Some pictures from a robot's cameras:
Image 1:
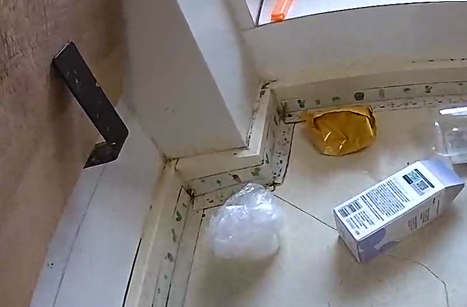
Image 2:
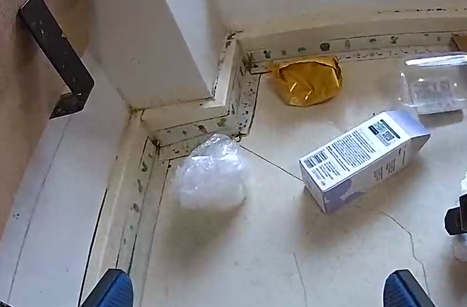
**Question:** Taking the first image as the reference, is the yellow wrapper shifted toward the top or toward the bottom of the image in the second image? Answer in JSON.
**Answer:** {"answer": "toward the top"}

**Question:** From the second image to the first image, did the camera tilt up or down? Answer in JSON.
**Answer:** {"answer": "up"}

